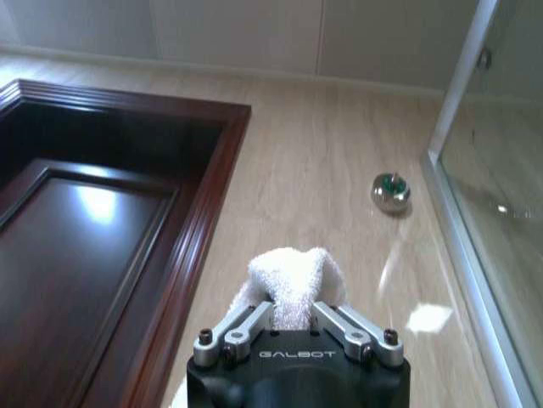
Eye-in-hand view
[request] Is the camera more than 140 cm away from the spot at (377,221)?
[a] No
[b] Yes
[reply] a
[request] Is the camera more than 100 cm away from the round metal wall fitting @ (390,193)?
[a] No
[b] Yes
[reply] a
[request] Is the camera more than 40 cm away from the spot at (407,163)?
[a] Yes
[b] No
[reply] a
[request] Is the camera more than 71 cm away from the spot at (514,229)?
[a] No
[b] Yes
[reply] a
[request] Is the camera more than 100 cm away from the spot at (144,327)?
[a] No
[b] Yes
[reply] a
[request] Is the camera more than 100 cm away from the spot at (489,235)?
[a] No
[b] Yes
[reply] a
